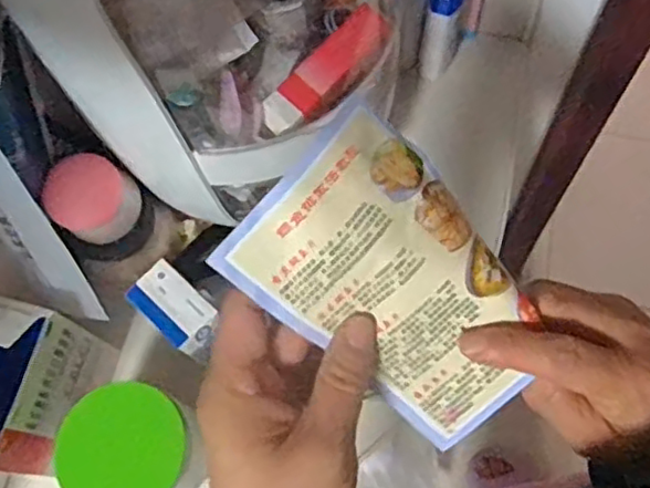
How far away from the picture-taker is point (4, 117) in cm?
45.7

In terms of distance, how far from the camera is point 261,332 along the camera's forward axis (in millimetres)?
277

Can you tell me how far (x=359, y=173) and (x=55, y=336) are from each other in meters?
0.326

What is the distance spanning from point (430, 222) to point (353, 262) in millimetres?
35

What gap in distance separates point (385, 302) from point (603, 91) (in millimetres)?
592

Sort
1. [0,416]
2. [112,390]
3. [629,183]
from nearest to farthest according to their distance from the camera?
[0,416] → [112,390] → [629,183]

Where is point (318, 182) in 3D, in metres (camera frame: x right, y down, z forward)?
(-0.002, -0.024, 0.269)

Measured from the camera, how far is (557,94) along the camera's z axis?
2.513ft

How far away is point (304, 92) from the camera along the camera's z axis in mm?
466

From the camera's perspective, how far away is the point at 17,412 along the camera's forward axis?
48.0 centimetres

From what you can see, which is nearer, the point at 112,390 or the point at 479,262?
the point at 479,262

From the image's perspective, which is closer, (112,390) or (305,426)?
(305,426)

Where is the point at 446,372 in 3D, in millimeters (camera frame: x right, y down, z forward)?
(52, 54, 303)

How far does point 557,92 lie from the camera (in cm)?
76.4

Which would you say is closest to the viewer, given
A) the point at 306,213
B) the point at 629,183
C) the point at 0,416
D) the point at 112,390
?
the point at 306,213

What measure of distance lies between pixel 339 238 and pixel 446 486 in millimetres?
1051

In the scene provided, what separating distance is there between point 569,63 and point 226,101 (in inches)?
15.81

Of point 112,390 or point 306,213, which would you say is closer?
point 306,213

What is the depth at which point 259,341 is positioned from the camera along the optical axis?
27.6cm

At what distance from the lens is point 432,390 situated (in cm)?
30.4

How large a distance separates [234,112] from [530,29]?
0.336m

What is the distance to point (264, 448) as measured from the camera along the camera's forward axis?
26.7cm

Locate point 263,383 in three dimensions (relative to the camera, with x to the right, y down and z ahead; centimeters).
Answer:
(-2.3, 5.3, 27.4)
